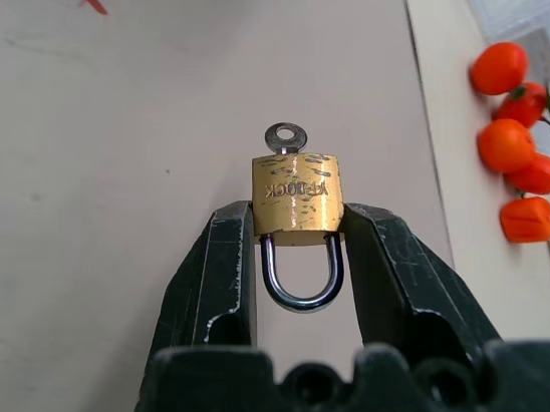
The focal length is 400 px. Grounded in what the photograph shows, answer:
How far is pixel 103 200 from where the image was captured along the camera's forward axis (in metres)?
0.130

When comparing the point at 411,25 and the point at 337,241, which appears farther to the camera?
the point at 411,25

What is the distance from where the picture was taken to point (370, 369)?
55mm

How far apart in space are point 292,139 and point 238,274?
0.183 ft

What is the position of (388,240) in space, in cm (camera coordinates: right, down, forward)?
(2.2, 0.7, 7.7)

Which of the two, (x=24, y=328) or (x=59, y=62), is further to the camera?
(x=59, y=62)

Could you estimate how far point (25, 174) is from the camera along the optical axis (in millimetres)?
118

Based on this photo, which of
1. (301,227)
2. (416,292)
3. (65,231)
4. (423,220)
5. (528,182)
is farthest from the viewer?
(528,182)

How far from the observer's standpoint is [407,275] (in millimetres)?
70

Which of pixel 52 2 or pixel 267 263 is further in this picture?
pixel 52 2

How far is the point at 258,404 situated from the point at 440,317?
0.106ft

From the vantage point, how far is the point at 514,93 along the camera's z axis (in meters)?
0.326

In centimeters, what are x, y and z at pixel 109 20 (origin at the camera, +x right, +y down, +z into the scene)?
(-6.3, -7.1, 14.6)

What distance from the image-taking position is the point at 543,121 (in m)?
0.376

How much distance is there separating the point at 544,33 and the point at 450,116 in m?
0.130

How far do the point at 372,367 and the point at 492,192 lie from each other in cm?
32.0

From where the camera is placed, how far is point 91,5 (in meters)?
0.143

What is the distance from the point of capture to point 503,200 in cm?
33.6

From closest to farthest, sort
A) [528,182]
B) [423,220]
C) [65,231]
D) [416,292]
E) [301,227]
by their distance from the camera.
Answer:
1. [416,292]
2. [301,227]
3. [65,231]
4. [423,220]
5. [528,182]

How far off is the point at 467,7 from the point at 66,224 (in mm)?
397

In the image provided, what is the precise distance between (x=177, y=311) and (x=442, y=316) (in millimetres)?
43

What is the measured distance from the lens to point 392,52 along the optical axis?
0.905 feet

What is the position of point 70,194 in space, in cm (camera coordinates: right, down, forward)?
(-6.5, -0.3, 12.4)
